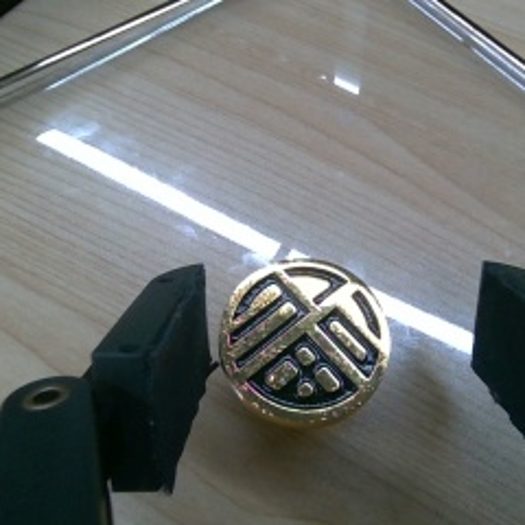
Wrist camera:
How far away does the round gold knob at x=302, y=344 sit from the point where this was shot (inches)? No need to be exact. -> Close to 4 inches.
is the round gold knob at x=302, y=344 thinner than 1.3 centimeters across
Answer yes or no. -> no
